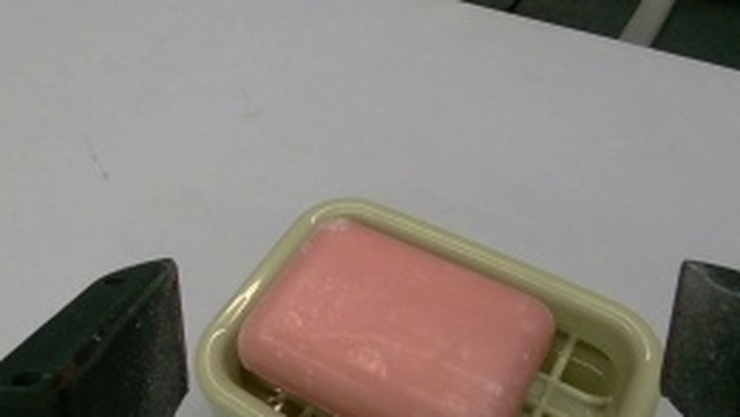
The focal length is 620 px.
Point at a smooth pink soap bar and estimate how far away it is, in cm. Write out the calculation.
Location: (389, 336)
Edges: (272, 284), (520, 402)
Span in the image = sqrt((520 - 272)^2 + (402 - 284)^2) = 275 px
Real span ≈ 7.5 cm
Distance = focal length * real span / span in the image = 620 * 7.5 / 275 = 16.9 cm
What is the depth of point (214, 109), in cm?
29.1
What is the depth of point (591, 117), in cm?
27.3
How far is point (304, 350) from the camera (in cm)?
16.5
